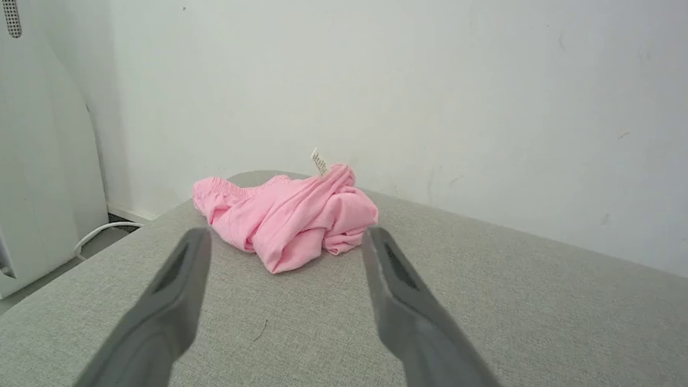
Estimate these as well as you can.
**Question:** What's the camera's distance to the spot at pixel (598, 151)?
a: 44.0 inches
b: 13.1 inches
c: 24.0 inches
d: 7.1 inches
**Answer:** c

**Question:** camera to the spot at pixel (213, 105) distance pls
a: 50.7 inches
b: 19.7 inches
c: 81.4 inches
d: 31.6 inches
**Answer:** d

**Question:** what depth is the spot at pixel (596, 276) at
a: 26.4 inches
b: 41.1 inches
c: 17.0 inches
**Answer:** c

